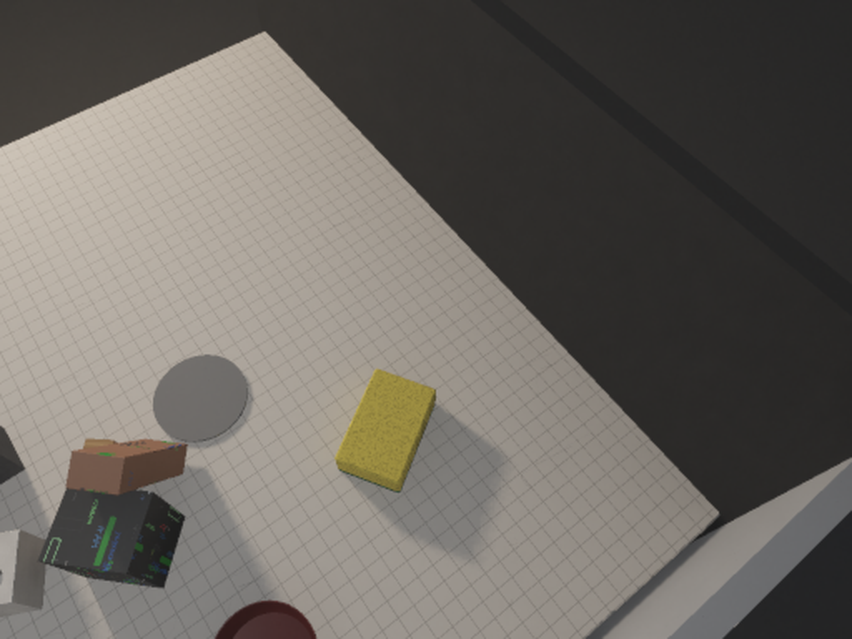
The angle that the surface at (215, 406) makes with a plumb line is 90 degrees.
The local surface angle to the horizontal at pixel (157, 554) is 90 degrees.
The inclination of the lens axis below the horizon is 61 degrees.
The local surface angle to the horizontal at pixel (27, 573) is 90 degrees.
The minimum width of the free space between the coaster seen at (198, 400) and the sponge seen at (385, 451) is 4.7 inches.
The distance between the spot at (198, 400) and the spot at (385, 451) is 8.4 inches.
